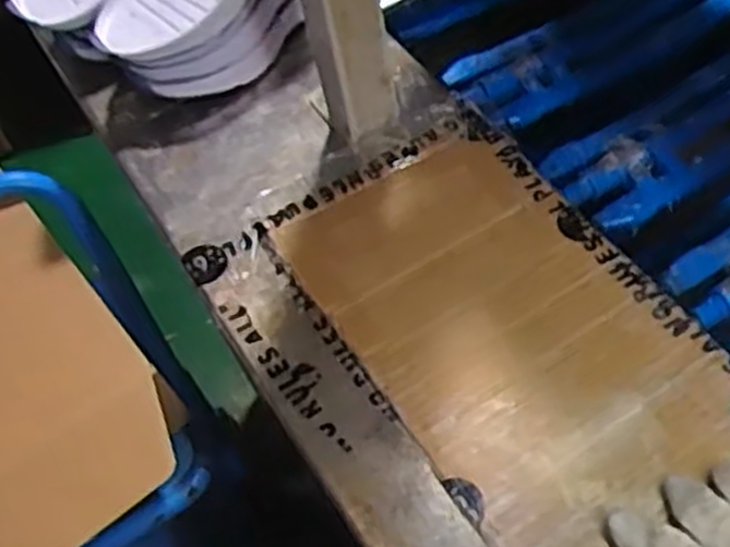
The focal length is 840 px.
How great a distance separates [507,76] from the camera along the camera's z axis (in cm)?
72.1

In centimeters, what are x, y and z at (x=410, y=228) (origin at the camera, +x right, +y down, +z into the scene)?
(3.2, -3.1, 57.2)

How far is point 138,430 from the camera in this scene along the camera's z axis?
2.203 ft

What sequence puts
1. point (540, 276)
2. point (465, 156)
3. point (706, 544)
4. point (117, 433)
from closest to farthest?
point (706, 544), point (540, 276), point (465, 156), point (117, 433)

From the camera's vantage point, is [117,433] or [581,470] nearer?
[581,470]

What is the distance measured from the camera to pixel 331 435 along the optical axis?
0.506 meters

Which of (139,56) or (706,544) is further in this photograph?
(139,56)

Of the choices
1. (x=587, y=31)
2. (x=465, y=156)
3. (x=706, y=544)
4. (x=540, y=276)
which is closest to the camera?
(x=706, y=544)

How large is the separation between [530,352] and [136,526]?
40.4 centimetres

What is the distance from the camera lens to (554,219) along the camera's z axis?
0.565m

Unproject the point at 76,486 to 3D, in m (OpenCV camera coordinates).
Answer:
(-0.213, 0.161, 0.671)

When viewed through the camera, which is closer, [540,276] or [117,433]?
[540,276]

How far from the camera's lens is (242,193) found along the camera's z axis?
62.6cm

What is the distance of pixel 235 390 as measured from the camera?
1.402m

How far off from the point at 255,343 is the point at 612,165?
0.987ft

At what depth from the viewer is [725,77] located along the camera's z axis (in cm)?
68.9

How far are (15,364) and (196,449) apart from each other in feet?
0.550

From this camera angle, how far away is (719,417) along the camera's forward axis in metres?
0.462

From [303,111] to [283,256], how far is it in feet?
0.490

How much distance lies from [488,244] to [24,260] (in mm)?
457

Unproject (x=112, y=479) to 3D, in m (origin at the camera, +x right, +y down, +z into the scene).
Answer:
(-0.185, 0.154, 0.661)

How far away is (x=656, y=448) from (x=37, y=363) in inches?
20.90

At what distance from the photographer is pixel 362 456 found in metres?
0.494
